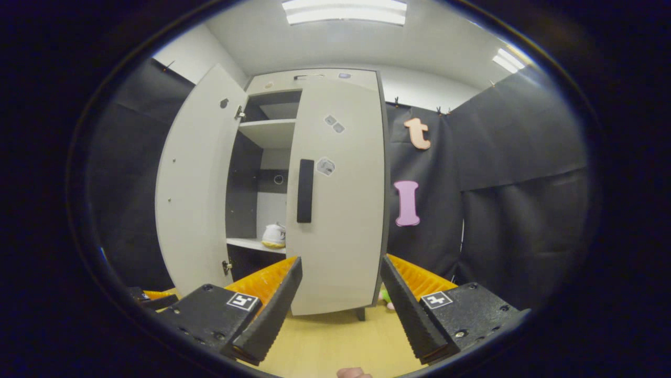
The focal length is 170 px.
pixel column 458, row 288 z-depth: 6.5 centimetres
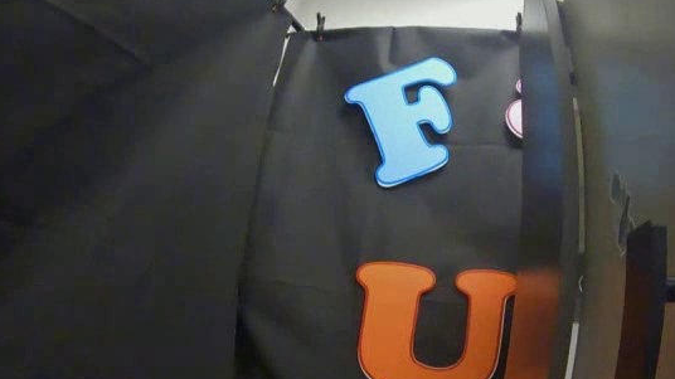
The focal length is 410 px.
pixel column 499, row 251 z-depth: 72.7 centimetres
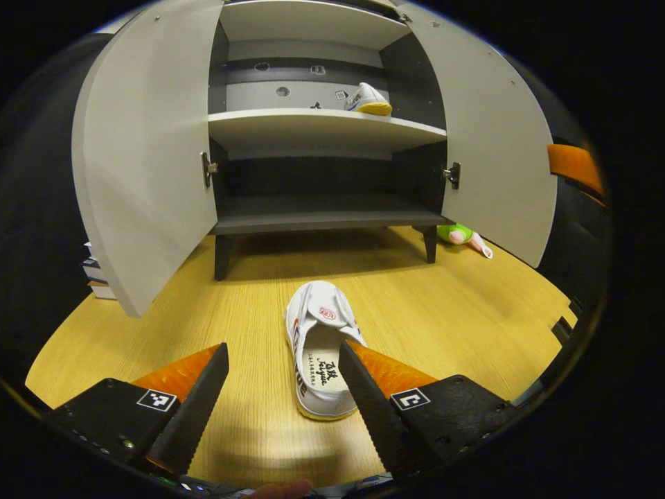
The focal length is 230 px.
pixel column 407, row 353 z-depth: 24.6 centimetres
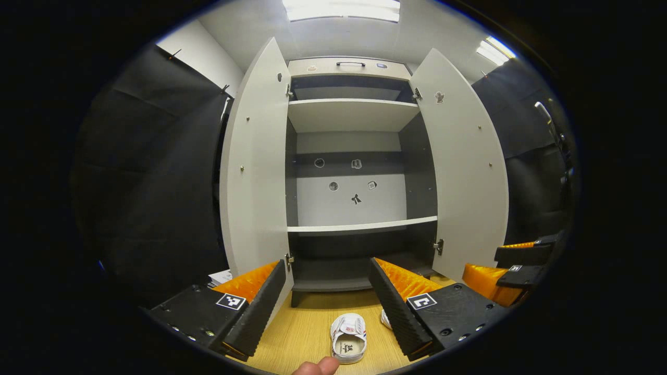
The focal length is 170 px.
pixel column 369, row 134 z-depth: 69.2 centimetres
